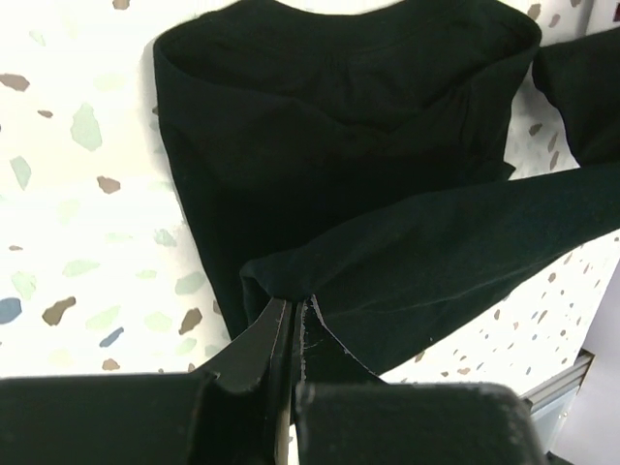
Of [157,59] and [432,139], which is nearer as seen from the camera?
[157,59]

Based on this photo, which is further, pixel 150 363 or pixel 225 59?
pixel 150 363

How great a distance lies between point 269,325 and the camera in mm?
104

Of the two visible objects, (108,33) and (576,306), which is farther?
(576,306)

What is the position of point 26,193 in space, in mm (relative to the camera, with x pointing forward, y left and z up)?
(174, 135, 20)

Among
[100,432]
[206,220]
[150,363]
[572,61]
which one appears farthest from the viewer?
[572,61]

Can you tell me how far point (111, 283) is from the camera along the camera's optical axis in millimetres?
209

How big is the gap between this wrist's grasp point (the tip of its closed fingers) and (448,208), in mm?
87

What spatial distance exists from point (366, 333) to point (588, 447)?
742 mm

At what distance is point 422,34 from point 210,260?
20.0 cm

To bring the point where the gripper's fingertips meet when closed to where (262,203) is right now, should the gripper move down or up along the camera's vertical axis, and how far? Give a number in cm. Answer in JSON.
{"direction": "up", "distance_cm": 4.4}

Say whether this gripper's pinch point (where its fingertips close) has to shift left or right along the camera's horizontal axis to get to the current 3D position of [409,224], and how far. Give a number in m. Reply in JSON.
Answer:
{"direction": "right", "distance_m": 0.050}

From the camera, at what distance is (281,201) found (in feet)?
0.78

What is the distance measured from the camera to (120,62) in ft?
0.57

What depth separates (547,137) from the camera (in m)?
0.37

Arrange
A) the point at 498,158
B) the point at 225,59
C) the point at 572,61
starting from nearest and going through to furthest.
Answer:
the point at 225,59 < the point at 572,61 < the point at 498,158

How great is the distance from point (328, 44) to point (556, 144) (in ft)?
0.95

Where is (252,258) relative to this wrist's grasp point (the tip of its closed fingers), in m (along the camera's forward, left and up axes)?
(0.090, 0.032, 0.010)

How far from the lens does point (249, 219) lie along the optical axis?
0.23m

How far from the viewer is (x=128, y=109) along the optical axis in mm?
182

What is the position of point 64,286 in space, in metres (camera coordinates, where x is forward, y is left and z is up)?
(0.197, 0.133, -0.027)

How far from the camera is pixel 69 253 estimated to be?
0.19m

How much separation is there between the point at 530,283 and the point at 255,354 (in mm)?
481

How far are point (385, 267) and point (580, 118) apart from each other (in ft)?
0.72

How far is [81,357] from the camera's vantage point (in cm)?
21.7

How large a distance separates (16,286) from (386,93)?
23.9 centimetres

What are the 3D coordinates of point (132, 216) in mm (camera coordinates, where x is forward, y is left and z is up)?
(201, 99, 10)
